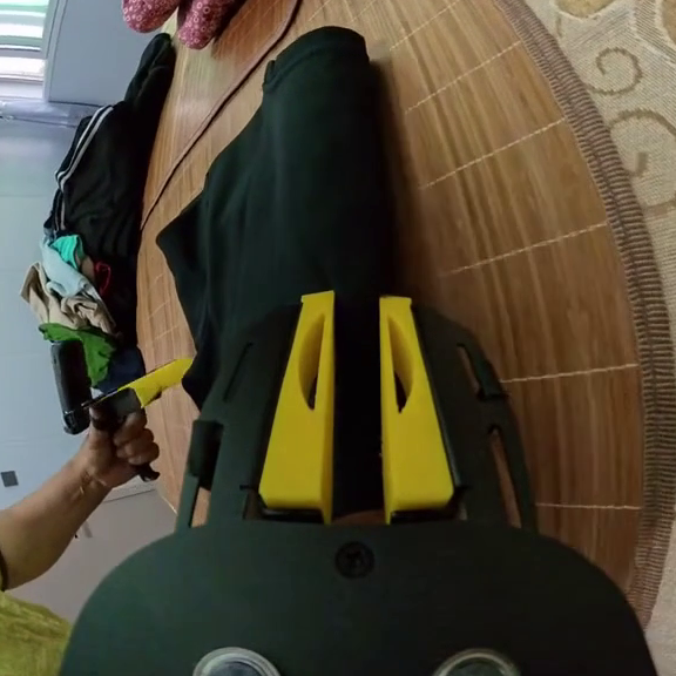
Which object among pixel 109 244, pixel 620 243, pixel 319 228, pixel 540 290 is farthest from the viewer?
pixel 109 244

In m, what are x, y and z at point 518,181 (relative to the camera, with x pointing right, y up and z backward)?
(0.086, 0.074, -0.129)

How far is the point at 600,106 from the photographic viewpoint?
91mm

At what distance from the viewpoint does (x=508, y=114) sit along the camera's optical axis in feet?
0.41

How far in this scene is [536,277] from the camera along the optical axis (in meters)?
0.13

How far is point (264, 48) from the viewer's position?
278 millimetres

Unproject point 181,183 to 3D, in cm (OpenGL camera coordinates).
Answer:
(-26.3, 24.7, -46.9)

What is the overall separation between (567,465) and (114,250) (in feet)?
3.13

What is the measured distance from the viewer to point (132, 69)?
4.659ft

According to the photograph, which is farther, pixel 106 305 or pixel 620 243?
pixel 106 305

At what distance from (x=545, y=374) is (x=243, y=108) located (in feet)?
1.31

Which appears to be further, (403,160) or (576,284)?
(403,160)

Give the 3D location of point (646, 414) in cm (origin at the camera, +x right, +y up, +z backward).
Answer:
(12.7, -3.6, -9.7)

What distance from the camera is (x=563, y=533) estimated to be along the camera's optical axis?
0.12m

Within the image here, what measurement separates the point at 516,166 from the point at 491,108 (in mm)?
37

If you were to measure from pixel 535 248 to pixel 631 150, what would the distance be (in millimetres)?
64

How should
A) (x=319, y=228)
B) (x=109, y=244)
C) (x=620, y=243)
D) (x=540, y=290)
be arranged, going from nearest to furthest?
(x=620, y=243), (x=540, y=290), (x=319, y=228), (x=109, y=244)

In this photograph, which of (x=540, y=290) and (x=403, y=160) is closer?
(x=540, y=290)

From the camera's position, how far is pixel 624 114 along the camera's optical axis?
0.08m

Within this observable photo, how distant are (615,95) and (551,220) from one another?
6.9 cm

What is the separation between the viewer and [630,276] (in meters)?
0.10

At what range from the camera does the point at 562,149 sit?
11.0cm

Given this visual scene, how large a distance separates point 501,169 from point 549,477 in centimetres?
15.4
